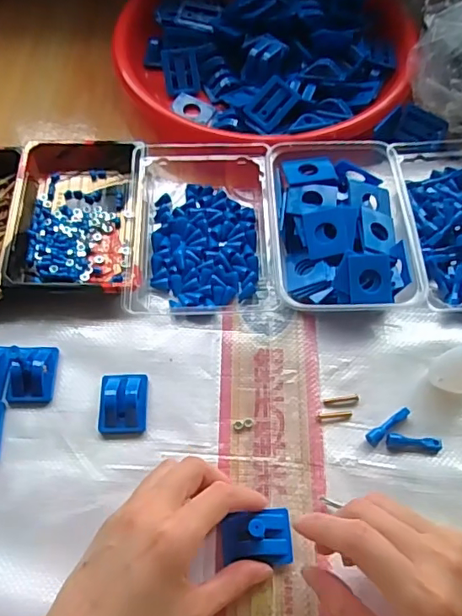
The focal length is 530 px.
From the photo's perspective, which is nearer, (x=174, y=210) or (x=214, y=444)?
(x=214, y=444)

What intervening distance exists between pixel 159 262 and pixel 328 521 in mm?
256

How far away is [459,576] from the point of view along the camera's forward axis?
0.259m

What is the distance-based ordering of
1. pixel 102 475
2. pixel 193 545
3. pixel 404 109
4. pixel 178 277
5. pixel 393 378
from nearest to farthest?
1. pixel 193 545
2. pixel 102 475
3. pixel 393 378
4. pixel 178 277
5. pixel 404 109

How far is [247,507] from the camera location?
0.322 metres

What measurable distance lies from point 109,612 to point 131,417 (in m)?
0.137

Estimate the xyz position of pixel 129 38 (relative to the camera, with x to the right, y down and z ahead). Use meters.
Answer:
(-0.104, -0.274, 0.559)

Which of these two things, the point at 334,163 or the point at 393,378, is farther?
the point at 334,163

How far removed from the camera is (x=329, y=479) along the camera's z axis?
14.22 inches

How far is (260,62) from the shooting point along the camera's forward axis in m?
0.535

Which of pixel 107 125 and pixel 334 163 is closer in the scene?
pixel 334 163

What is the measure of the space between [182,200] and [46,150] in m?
0.138

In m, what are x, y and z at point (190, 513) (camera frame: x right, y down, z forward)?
(-0.023, 0.113, 0.286)

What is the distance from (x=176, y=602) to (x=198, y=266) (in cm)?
25.5

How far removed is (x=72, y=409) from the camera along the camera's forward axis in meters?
0.388

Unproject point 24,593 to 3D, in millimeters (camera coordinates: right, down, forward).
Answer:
(-130, 180, 323)

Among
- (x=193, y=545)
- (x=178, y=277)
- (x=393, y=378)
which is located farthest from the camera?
(x=178, y=277)

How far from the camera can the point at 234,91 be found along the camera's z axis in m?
0.556

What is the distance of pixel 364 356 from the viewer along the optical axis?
1.354 ft

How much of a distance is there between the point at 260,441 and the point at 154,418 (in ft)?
0.260

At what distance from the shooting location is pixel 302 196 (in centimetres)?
45.1

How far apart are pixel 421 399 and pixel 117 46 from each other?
0.448 m

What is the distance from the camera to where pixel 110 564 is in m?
0.275
